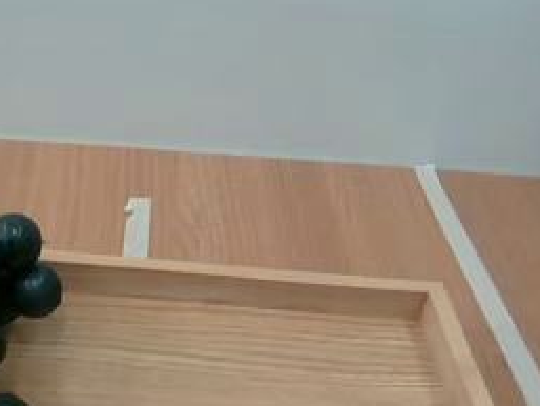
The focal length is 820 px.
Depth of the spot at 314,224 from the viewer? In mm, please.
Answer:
432 millimetres
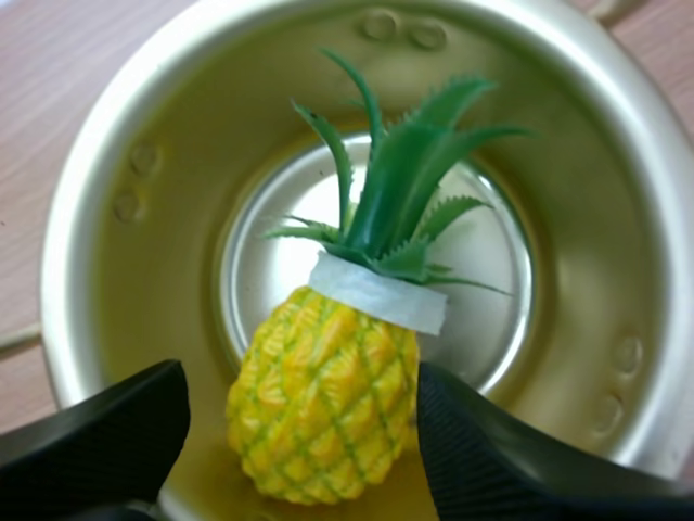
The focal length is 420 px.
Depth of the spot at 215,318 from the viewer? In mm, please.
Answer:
174 millimetres
